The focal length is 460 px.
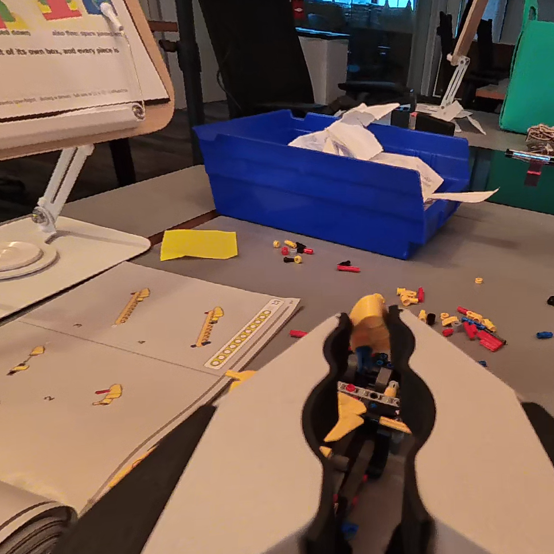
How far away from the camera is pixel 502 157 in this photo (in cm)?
100.5

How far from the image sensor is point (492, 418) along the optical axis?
8.0 centimetres

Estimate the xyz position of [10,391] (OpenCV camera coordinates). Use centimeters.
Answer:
(-16.1, 7.8, 32.6)

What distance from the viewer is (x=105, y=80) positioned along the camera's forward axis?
18.72 inches

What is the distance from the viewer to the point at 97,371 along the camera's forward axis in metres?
0.350

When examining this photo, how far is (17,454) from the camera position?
27.5 cm

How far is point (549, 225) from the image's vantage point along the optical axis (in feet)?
2.064

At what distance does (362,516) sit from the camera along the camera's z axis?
22.7cm

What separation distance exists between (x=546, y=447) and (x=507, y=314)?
38.1 cm

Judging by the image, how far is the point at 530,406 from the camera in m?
0.082

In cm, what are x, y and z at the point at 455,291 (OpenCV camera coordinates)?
(18.6, 1.6, 45.2)

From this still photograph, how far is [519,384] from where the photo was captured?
31.6 cm

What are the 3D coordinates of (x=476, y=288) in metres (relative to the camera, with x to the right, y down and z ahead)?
(0.213, 0.013, 0.458)
